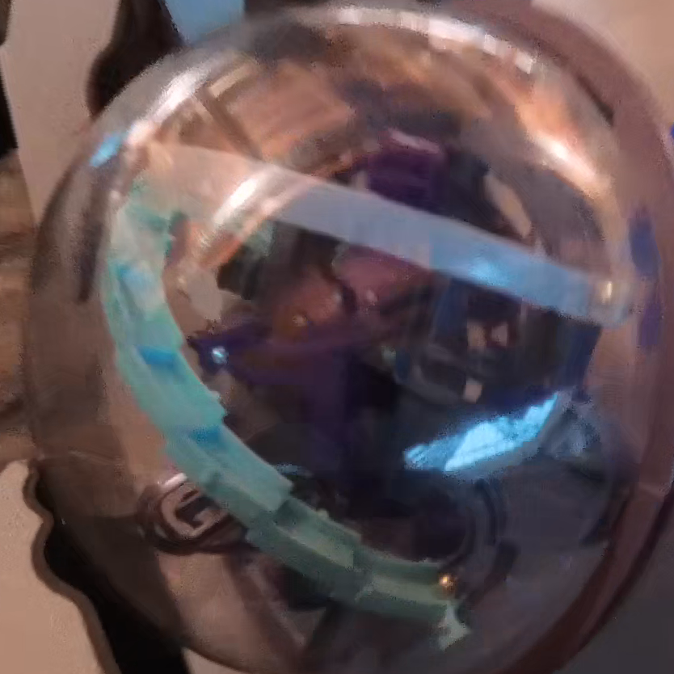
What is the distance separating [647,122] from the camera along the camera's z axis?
0.382ft

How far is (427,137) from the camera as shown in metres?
0.115

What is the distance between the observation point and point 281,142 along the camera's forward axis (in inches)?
4.56

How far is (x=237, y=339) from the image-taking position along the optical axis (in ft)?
0.348

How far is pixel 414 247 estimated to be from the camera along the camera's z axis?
0.103m

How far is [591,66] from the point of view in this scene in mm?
124

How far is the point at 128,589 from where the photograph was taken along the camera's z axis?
11.2 cm

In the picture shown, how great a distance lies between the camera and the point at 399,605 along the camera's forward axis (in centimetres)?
9.8
